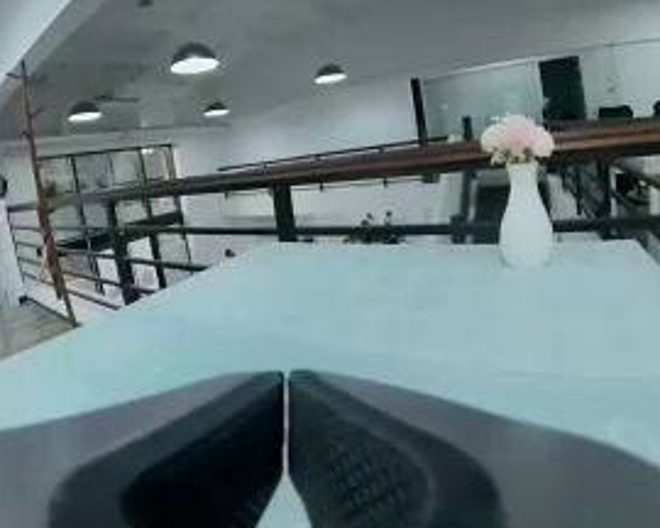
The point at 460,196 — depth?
The distance between the lens and the point at 460,196 is 5288 millimetres.
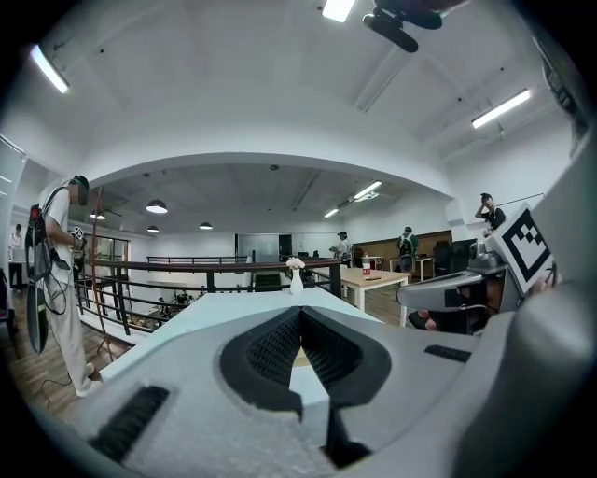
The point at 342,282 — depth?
The distance between the lens and the point at 342,282 is 1611 millimetres.
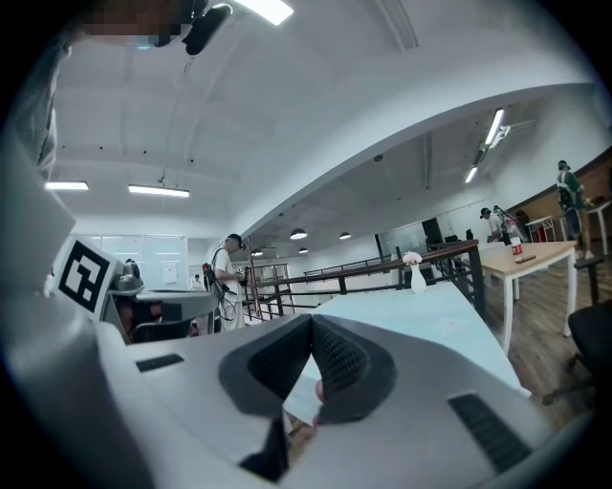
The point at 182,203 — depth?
The distance between the lens and the point at 182,203 is 2860 millimetres.
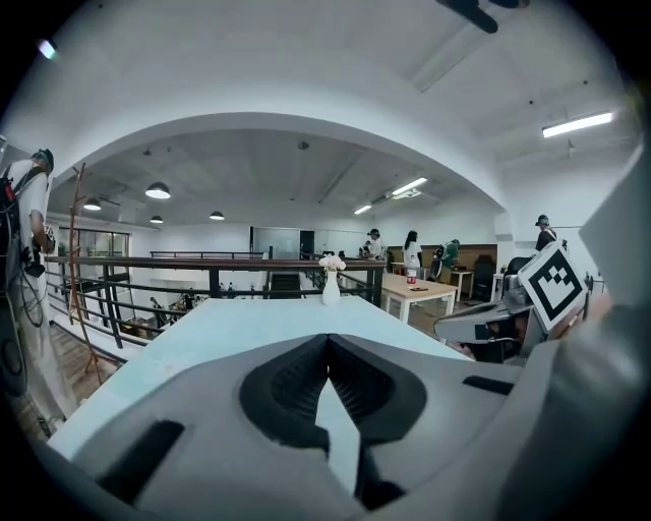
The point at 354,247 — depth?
The distance between the lens and the point at 354,247 is 5743 millimetres.
